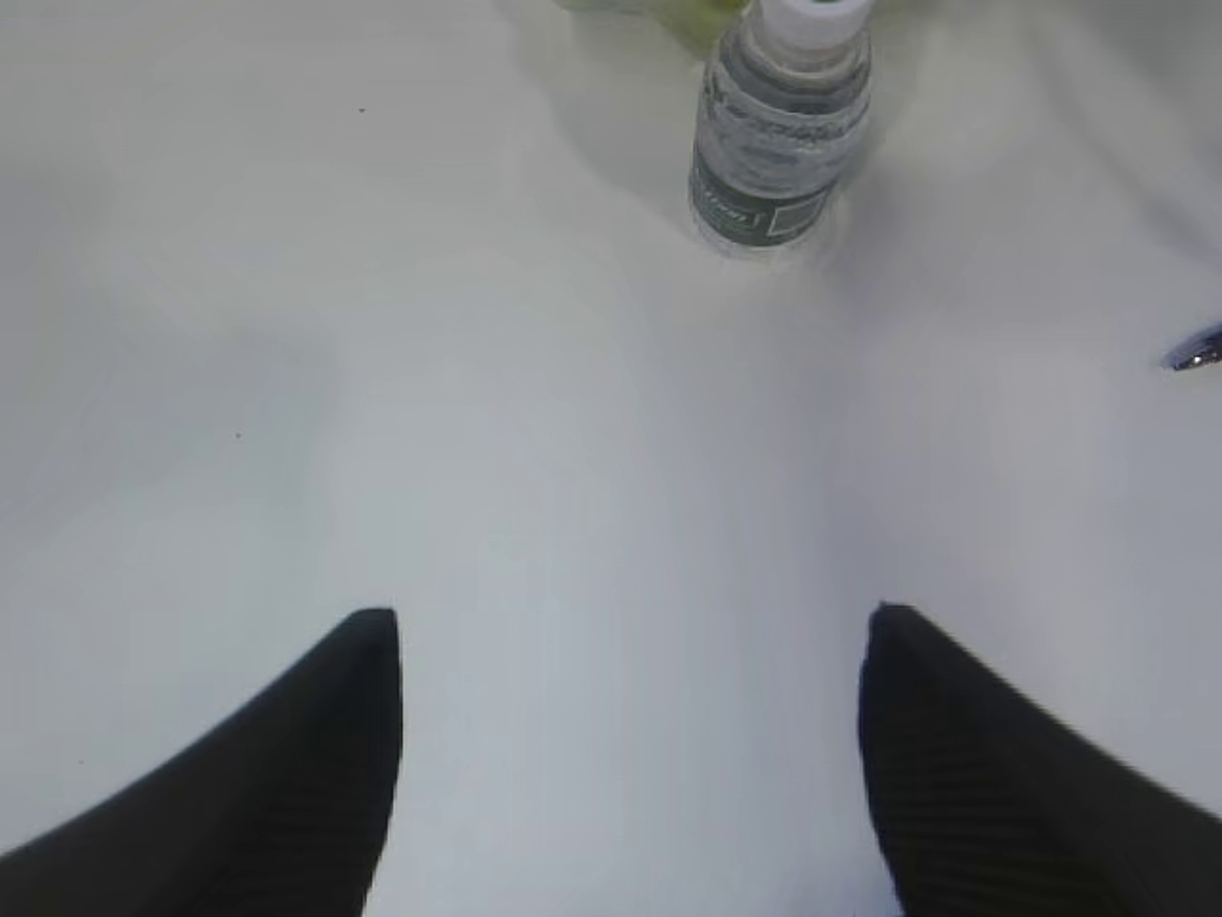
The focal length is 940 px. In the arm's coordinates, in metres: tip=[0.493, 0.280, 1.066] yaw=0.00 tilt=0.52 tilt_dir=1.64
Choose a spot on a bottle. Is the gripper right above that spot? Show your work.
Bottle: at (783, 113)
Going straight down, the gripper lands at: (646, 604)
Offset right in the image: about 0.044 m
Offset up in the image: about 0.160 m
Image right, in the arm's axes = (cos(yaw), sin(yaw)) = (cos(0.00), sin(0.00)) = (1.000, 0.000)
Image up, in the arm's axes = (-sin(yaw), cos(yaw)) = (0.000, 1.000)
Move = offset right * image right + offset up * image up = 0.044 * (1.000, 0.000) + 0.160 * (0.000, 1.000) = (0.044, 0.160) m
Goal = tip + move = (0.493, 0.280) + (0.044, 0.160) = (0.537, 0.440) m
Length of the move = sqrt(0.044^2 + 0.160^2) = 0.166 m
Lined up (within 0.02 m)? 0.166 >= 0.02, so no
